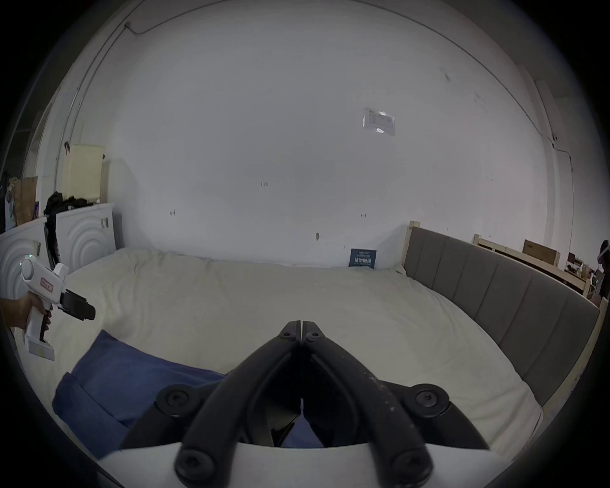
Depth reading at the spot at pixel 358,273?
roughly 994 mm

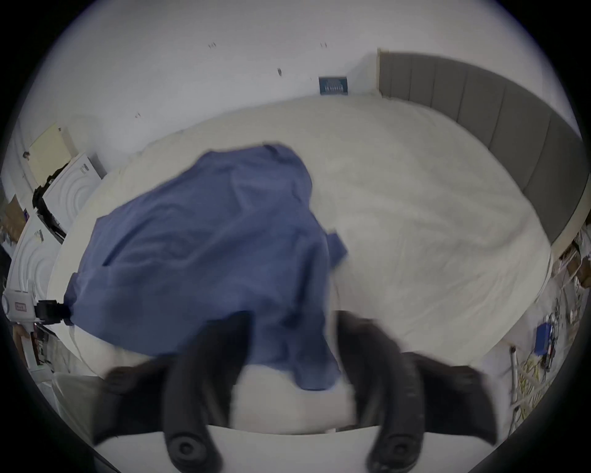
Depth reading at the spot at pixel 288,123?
roughly 447 mm

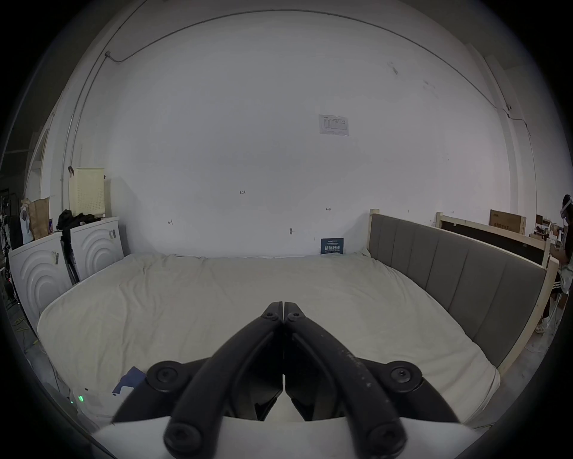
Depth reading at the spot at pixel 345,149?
roughly 1122 mm

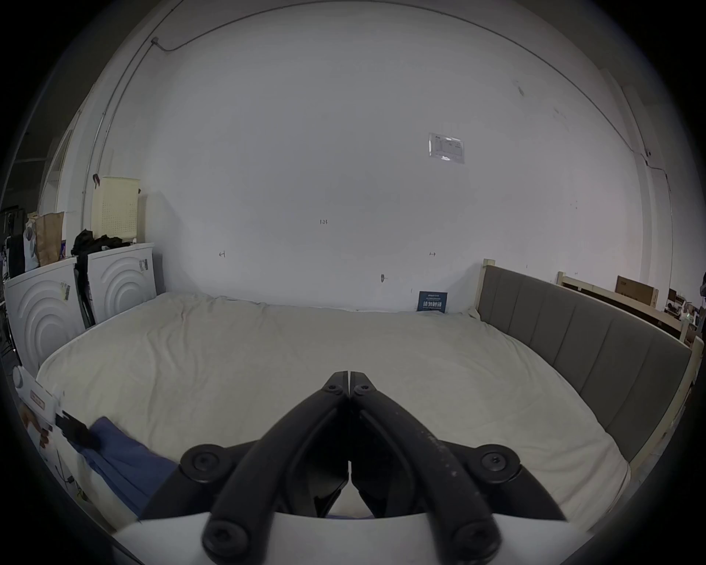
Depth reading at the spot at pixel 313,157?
roughly 1009 mm

